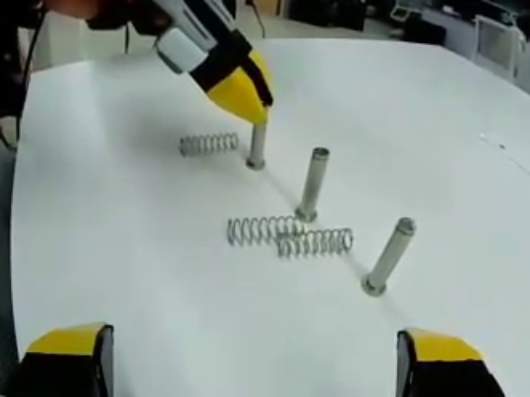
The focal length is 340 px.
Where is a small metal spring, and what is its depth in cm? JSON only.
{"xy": [247, 231], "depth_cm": 23.8}
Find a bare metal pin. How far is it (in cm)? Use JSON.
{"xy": [375, 282], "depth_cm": 19.8}
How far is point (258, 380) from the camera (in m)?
0.15
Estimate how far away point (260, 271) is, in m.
0.21
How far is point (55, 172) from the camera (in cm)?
27.2
